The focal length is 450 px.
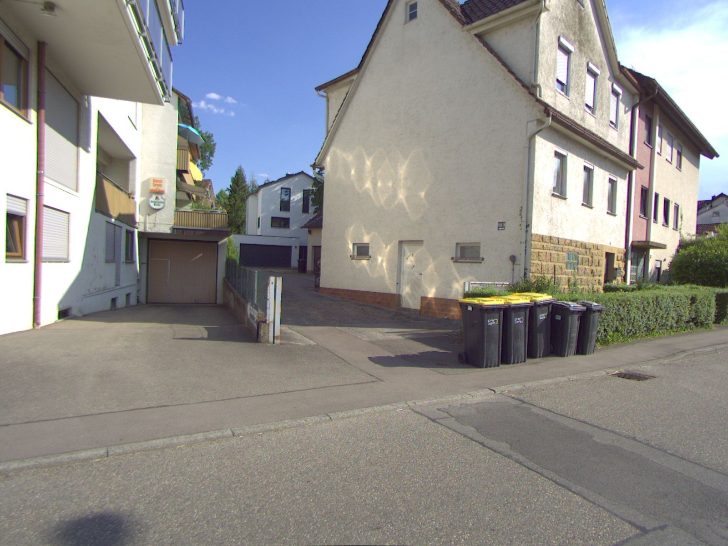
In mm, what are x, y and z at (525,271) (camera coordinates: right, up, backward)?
(3976, 27, -11086)

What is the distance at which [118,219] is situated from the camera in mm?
16878

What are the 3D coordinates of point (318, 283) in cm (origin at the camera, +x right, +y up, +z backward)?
(-170, -40, -1679)

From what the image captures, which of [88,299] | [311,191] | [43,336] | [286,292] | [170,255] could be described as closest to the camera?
[43,336]

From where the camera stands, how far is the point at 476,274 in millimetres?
12052

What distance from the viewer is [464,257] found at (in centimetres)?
1235

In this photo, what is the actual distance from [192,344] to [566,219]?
33.8ft

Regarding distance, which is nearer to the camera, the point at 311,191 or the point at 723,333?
the point at 723,333

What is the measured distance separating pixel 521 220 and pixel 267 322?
21.8 feet

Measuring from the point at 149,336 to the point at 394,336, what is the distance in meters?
4.78

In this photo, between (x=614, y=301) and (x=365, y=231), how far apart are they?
7863 millimetres

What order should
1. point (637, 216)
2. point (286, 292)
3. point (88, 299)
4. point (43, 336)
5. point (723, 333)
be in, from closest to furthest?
point (43, 336) < point (723, 333) < point (88, 299) < point (286, 292) < point (637, 216)

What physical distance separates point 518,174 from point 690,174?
18887 millimetres

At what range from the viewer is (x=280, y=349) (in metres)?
7.69

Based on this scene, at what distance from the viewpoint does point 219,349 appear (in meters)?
7.38

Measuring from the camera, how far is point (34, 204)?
8962mm

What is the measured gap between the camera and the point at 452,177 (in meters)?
12.6

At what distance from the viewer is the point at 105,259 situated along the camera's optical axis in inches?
589

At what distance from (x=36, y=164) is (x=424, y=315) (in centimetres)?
989

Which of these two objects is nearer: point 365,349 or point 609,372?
point 609,372

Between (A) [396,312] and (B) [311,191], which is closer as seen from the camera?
(A) [396,312]

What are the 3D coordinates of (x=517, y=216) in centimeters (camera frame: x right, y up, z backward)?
(381, 135, -1118)

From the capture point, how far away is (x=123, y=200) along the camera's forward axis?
17.8 metres
